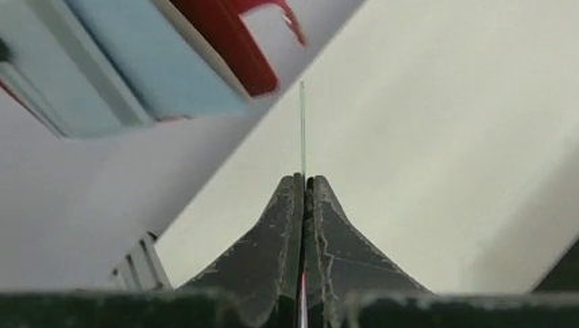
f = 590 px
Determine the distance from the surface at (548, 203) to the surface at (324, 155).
35 cm
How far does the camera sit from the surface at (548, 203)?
38 cm
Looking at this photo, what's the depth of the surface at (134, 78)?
29 cm
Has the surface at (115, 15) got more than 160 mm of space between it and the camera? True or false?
true
